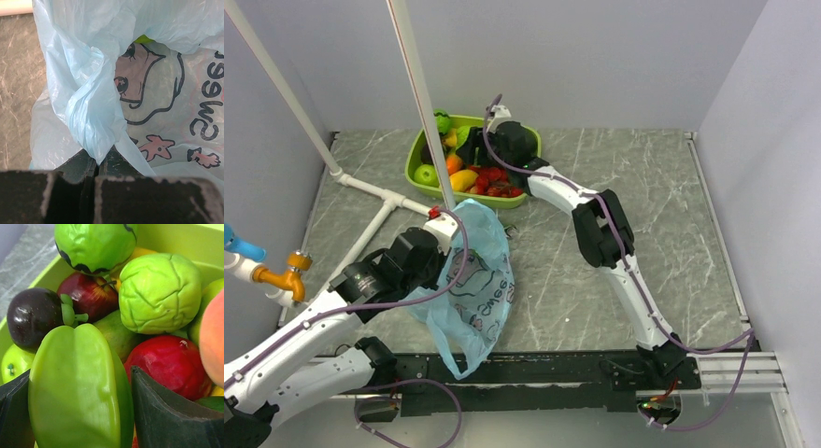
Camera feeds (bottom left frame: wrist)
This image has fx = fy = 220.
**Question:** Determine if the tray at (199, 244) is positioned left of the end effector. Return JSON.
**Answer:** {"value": false}

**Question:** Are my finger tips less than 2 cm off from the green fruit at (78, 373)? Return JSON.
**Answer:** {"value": false}

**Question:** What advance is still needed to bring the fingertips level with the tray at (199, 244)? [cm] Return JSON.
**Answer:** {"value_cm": 11.8}

